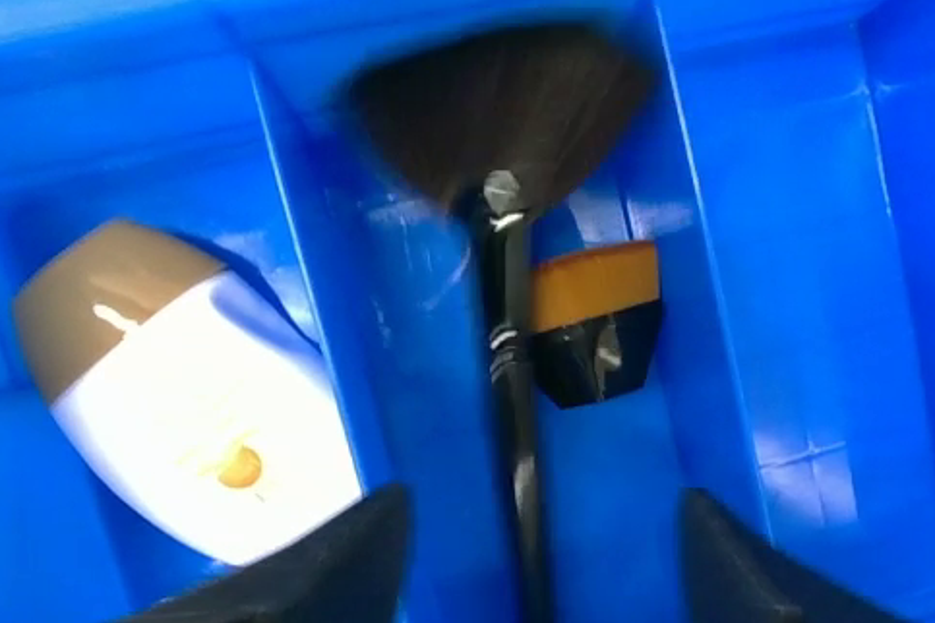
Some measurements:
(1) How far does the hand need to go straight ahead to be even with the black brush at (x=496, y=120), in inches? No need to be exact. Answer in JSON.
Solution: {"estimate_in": 3}
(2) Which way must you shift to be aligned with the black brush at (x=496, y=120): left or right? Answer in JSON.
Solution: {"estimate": "left"}
